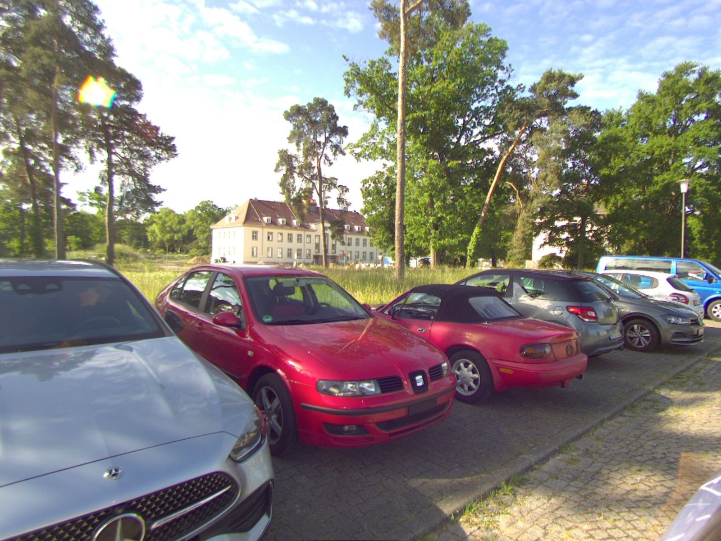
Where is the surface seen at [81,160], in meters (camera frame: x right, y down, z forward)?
(-26.60, -10.11, 42.23)

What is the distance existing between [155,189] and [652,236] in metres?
52.4

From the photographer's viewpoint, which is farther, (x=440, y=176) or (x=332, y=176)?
(x=332, y=176)

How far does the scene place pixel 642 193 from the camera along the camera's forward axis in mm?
60558

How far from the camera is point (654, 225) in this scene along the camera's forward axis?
57.3 m

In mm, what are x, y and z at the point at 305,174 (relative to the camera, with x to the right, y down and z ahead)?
(-7180, -12047, 58089)

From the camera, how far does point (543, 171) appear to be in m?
41.4

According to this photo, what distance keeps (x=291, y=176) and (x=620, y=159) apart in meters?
43.3

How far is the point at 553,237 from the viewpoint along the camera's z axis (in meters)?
51.6

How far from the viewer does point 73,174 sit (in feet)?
137

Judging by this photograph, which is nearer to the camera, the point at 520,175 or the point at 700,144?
the point at 520,175

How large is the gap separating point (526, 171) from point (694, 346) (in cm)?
3981

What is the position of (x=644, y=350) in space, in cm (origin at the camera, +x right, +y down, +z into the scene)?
(528, 143, 841)

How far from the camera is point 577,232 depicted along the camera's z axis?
2007 inches

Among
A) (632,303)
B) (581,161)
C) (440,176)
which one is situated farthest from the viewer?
(581,161)

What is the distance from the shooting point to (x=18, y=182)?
148ft

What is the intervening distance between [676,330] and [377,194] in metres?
72.1

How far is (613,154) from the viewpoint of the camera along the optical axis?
50.3 m

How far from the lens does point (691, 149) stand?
57032 millimetres

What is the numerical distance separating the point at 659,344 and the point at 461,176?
41.1m

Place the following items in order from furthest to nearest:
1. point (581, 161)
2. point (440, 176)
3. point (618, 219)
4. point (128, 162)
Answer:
point (581, 161) > point (618, 219) > point (440, 176) > point (128, 162)

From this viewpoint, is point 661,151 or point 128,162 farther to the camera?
point 661,151

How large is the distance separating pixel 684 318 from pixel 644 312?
69 centimetres
